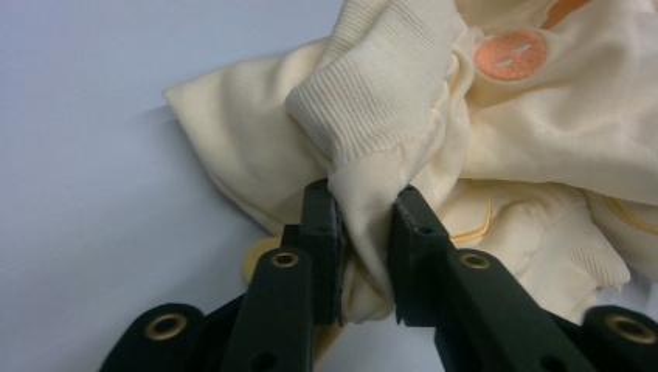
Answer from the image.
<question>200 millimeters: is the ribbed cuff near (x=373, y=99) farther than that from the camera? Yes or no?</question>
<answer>no</answer>
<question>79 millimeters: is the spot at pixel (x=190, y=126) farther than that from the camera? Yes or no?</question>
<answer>yes</answer>
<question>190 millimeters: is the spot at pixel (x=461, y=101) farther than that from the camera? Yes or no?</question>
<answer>no</answer>
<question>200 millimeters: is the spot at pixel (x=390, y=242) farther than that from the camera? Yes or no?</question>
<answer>no</answer>
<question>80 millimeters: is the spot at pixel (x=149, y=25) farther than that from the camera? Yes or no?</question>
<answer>yes</answer>
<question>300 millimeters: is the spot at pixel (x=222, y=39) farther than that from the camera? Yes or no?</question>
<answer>no</answer>
